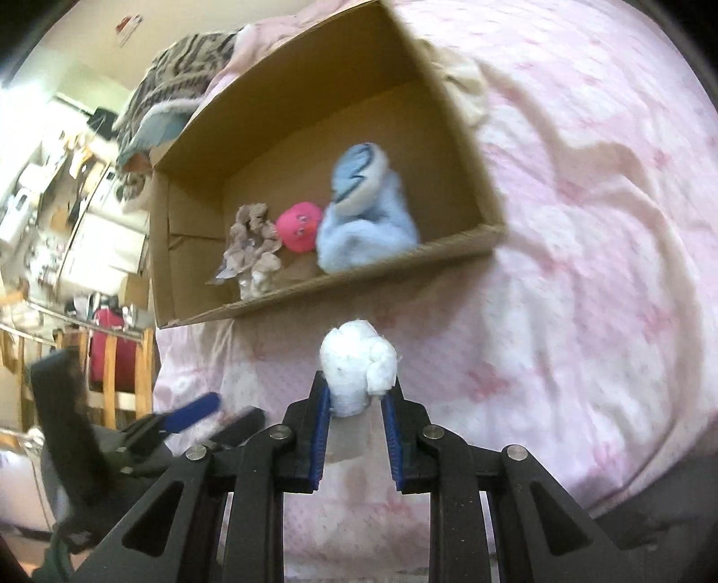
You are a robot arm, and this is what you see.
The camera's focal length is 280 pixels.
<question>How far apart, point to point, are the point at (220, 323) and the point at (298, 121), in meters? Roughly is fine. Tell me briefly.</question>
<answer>0.24 m</answer>
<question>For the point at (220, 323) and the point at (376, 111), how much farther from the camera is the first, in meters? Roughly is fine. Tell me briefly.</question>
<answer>0.09 m more distance.</answer>
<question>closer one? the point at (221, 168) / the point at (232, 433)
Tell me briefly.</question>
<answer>The closer one is the point at (232, 433).</answer>
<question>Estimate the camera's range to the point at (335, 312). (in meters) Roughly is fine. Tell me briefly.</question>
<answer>Looks like 0.22 m.</answer>
